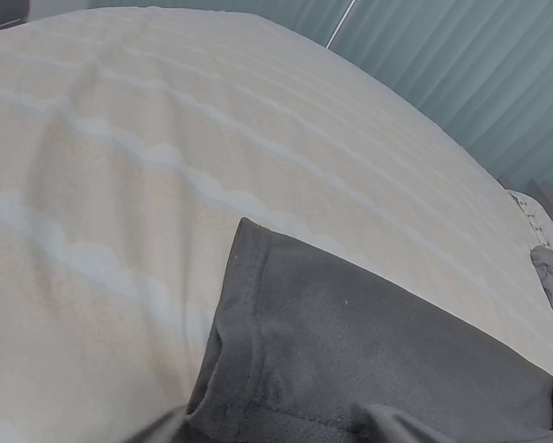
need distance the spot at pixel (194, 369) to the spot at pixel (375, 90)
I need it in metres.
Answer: The distance is about 0.860 m.
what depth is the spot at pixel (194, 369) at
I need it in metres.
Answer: 0.081 m, roughly.
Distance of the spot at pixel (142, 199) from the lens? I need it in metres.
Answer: That's 0.119 m.
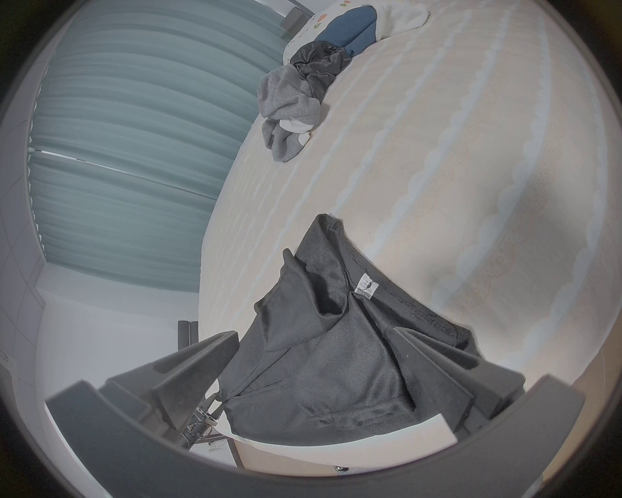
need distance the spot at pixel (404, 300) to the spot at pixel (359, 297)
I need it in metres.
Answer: The distance is about 0.043 m.
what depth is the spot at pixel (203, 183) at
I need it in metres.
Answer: 1.340 m, roughly.
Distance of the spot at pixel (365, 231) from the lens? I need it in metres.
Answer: That's 0.174 m.
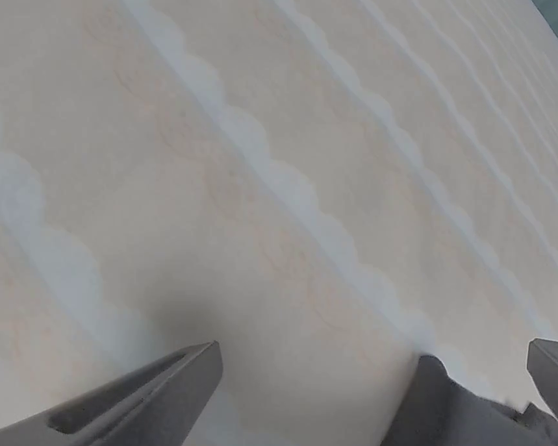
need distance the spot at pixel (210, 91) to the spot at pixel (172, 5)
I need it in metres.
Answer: The distance is about 0.048 m.
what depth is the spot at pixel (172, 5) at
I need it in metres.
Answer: 0.135 m, roughly.
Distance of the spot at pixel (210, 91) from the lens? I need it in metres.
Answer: That's 0.133 m.
